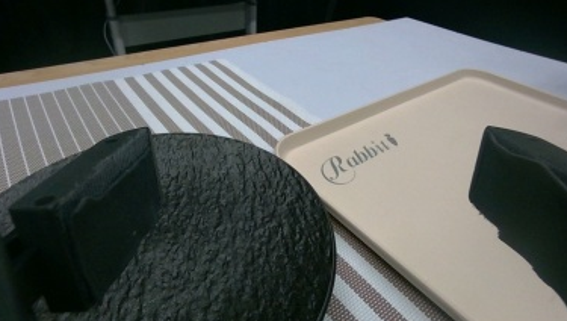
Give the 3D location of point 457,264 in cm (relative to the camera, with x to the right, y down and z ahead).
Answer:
(11.3, 6.7, 21.0)

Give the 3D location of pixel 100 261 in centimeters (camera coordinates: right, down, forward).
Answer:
(-3.5, 1.9, 6.4)

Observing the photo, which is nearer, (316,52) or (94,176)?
(94,176)

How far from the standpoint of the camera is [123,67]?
43.1cm

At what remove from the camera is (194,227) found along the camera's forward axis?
21.1cm

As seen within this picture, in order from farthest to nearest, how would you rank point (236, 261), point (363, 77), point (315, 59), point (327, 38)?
point (327, 38)
point (315, 59)
point (363, 77)
point (236, 261)

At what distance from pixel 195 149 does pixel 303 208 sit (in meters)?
0.102

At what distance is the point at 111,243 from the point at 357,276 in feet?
0.543

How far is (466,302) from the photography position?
0.189 metres

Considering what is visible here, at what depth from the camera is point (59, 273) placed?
59 mm

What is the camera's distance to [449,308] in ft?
0.583

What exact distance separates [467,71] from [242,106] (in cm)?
34.1

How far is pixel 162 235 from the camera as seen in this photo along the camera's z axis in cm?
20.4

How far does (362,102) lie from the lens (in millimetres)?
392

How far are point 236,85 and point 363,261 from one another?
272 millimetres

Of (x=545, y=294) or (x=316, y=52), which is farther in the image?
(x=316, y=52)

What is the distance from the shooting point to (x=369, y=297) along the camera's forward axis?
19.0 centimetres

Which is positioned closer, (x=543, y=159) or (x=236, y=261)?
(x=543, y=159)

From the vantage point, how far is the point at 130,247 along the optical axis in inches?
2.91

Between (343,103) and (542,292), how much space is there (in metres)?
0.255

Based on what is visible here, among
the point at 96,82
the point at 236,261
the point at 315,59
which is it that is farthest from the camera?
the point at 315,59

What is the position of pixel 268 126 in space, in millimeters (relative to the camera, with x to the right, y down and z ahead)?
(-15, -34, 331)

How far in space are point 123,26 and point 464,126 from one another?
151.0 cm
